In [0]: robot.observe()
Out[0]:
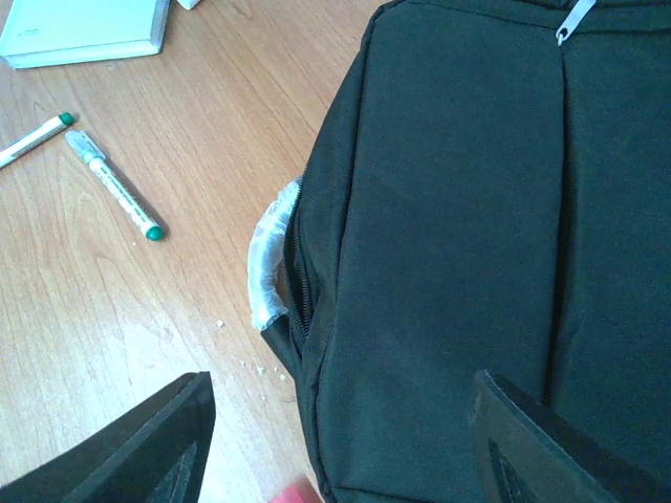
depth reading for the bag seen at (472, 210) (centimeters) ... 19.6
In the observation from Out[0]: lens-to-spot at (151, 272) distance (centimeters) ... 29.2
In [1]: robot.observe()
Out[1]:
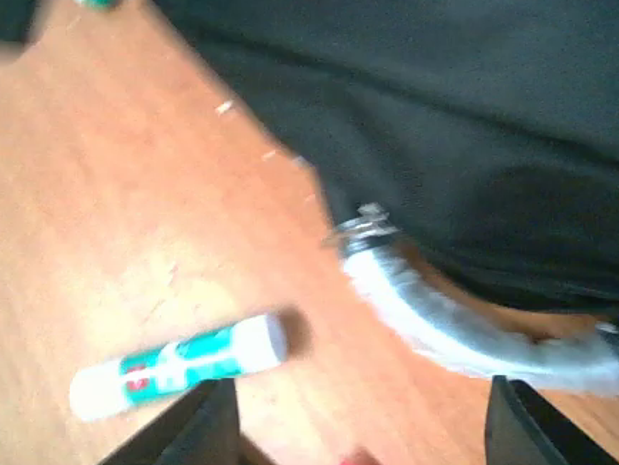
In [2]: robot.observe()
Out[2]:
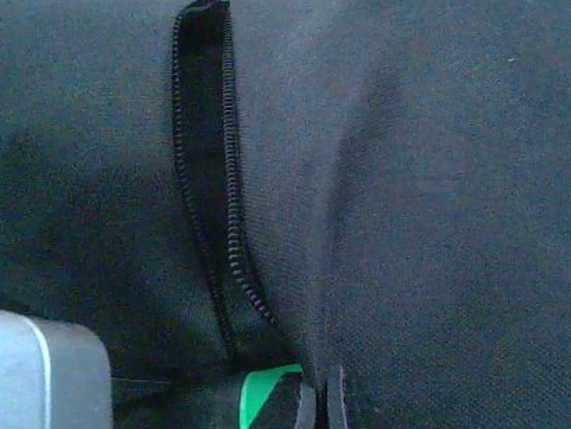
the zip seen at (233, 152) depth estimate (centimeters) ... 14.0
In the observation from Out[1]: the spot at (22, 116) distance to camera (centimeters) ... 27.2
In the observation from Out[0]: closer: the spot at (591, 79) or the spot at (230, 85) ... spot at (591, 79)
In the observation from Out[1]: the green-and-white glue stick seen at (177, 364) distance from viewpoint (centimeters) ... 21.1
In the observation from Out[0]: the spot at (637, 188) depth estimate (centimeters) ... 19.4
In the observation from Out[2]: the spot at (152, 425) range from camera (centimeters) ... 14.5
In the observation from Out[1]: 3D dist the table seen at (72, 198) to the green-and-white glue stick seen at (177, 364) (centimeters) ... 9.7
